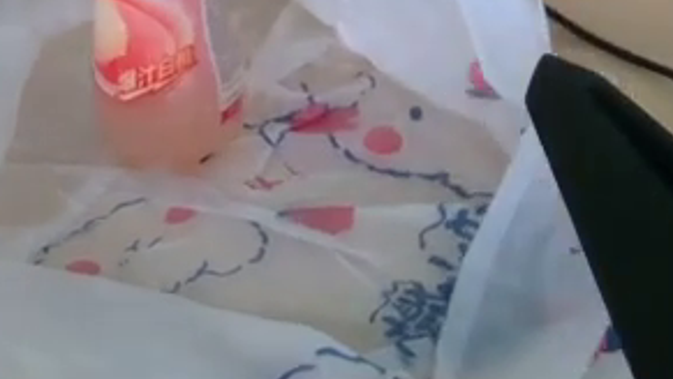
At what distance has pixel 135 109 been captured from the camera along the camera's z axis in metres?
0.303

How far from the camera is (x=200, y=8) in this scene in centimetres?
28.8

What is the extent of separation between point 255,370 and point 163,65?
0.410 feet

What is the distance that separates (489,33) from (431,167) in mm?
60

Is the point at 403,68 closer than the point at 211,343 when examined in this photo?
No

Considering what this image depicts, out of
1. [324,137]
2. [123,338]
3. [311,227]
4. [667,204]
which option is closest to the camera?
[667,204]

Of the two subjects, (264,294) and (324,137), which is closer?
(264,294)

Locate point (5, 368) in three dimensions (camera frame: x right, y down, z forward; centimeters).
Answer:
(-9.5, 5.2, 21.1)

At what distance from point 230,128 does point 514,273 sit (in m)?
0.133

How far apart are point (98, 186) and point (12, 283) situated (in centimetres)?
7.3

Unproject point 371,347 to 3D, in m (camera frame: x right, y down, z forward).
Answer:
(0.010, 0.050, 0.255)

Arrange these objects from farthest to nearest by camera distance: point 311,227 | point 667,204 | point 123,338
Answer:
point 311,227 → point 123,338 → point 667,204

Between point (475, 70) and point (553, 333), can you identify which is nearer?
point (553, 333)

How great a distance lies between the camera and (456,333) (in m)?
0.255

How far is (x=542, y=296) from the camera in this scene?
0.862 ft

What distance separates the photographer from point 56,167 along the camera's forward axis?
314 mm

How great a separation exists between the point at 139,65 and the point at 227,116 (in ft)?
0.160

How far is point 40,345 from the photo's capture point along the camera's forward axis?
231 millimetres

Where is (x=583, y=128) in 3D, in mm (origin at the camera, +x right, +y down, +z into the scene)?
(33, -9, 111)

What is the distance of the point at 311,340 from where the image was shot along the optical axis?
0.253 meters

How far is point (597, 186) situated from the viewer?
10.8cm

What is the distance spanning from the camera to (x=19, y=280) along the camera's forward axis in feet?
0.832

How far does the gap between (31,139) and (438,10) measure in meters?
0.185
